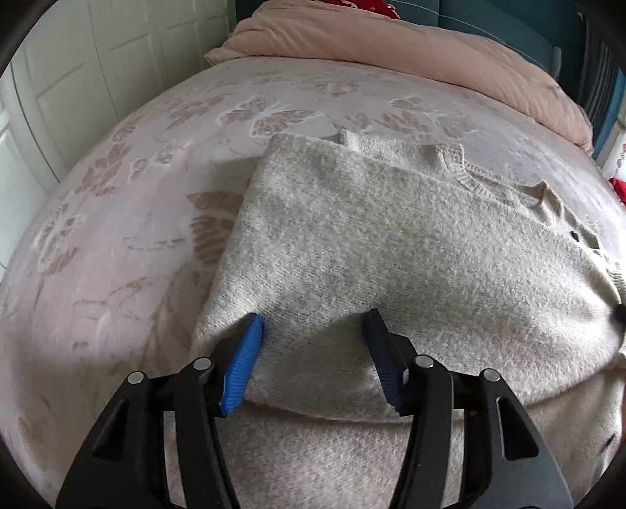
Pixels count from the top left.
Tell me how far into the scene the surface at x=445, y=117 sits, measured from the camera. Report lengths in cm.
29.0
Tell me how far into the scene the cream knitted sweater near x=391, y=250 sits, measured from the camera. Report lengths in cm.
12.1
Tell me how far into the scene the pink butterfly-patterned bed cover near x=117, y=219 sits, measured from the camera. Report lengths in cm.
15.6
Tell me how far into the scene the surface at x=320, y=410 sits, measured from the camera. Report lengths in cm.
9.1
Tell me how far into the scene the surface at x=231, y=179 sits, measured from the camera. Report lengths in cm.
18.1
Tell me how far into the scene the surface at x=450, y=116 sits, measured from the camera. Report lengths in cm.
29.5
